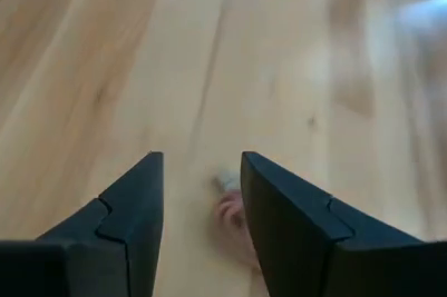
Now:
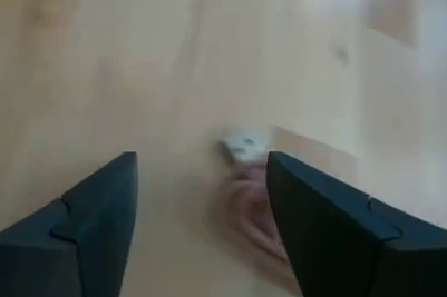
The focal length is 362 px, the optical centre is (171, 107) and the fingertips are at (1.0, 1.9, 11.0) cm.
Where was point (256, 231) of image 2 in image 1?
[238, 242]
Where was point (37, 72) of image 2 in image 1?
[98, 135]
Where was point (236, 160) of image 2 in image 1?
[225, 189]
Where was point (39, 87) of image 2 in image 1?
[99, 144]
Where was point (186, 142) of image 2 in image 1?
[191, 178]
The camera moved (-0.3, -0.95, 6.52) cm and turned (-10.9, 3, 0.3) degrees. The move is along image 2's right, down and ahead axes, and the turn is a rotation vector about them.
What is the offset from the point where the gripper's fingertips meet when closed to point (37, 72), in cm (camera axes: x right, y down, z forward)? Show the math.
In image 1: (98, 135)
Lens distortion: small
With the camera's turn undone = (98, 135) rotated by (10.9, -3, -0.3) degrees = (78, 66)
Disparity in x = 78 − 37 = 41 px
Pixels from centre = 78 − 171 = -93 px
Depth = (focal length × move right − pixels from centre × move ahead) / disparity = (362 × (-0.3) − (-93) × 6.52) / 41 = (-108.6 − (-606.36)) / 41 = 497.76 / 41 = 12.1 cm
Right of the camera = (x − centre x) × depth / focal length = (37 − 171) × 12.1 / 362 = -4.5 cm
Down from the camera = (y − centre y) × depth / focal length = (72 − 107) × 12.1 / 362 = -1.2 cm
From the fingertips = (right, down, depth) − fingertips = (-4.5, -1.2, 12.1) − (1.0, 1.9, 11.0) = (-5.5, -3.1, 1.1) cm
If I closed now, would that point be between the fingertips? no
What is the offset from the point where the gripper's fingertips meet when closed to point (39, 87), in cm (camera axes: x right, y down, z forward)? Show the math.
In image 1: (99, 144)
Lens distortion: small
With the camera's turn undone = (99, 144) rotated by (10.9, -3, -0.3) degrees = (79, 75)
Disparity in x = 79 − 39 = 40 px
Pixels from centre = 79 − 171 = -92 px
Depth = (focal length × move right − pixels from centre × move ahead) / disparity = (362 × (-0.3) − (-92) × 6.52) / 40 = (-108.6 − (-599.84)) / 40 = 491.24 / 40 = 12.3 cm
Right of the camera = (x − centre x) × depth / focal length = (39 − 171) × 12.3 / 362 = -4.5 cm
Down from the camera = (y − centre y) × depth / focal length = (87 − 107) × 12.3 / 362 = -0.7 cm
From the fingertips = (right, down, depth) − fingertips = (-4.5, -0.7, 12.3) − (1.0, 1.9, 11.0) = (-5.5, -2.6, 1.3) cm
If I closed now, would that point be between the fingertips? no
